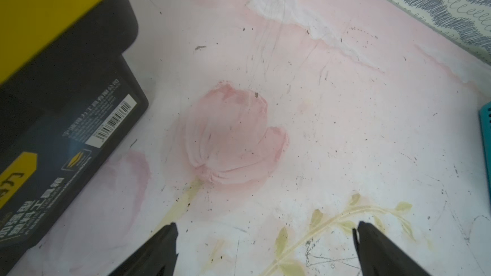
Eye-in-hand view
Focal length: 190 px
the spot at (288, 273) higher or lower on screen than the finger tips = lower
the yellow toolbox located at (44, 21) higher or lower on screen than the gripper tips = higher
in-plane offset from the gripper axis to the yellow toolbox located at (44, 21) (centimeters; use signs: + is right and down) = [-7.7, -8.9]
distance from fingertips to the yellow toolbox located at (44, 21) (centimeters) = 11.8
